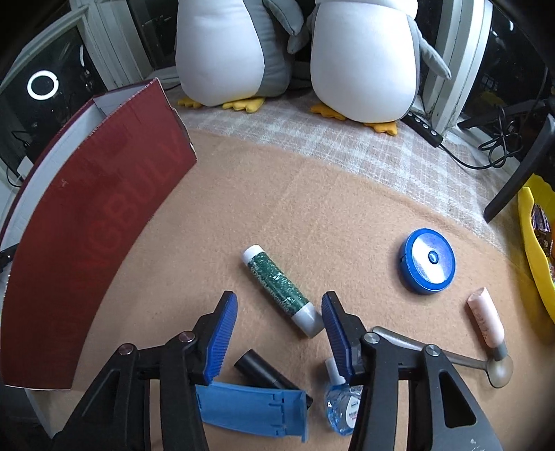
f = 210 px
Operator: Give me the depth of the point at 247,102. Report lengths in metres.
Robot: I'd say 0.231 m.
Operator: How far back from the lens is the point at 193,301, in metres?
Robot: The depth is 0.142 m.
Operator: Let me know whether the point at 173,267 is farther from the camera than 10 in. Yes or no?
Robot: No.
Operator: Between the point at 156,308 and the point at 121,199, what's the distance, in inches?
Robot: Best guess: 3.6 in.
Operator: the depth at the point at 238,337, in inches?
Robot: The camera is 5.1 in from the point at 238,337.
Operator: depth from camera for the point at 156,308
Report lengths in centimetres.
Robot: About 14.1 cm from the camera.
